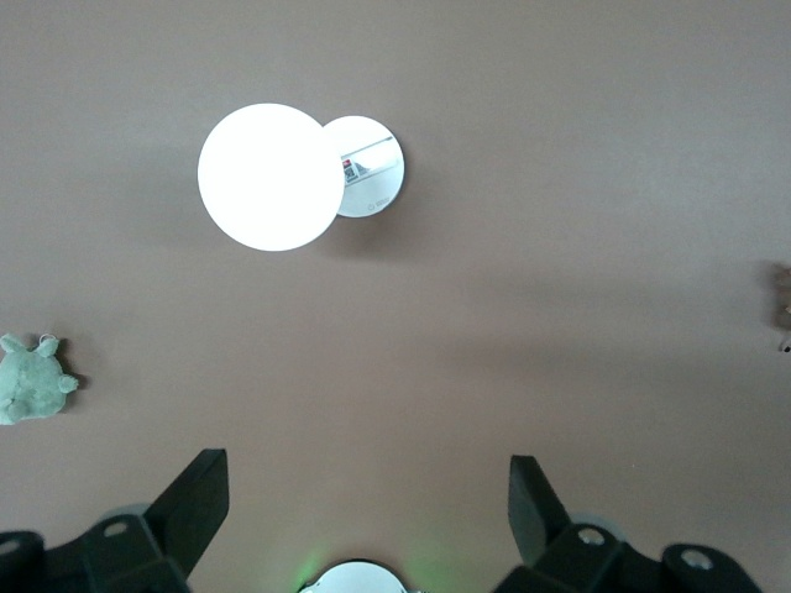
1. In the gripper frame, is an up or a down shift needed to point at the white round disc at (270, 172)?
up
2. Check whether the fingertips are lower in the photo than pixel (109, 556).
no
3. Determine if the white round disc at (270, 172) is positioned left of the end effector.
yes
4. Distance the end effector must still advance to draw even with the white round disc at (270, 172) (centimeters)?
23.6
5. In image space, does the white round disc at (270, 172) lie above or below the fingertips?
above
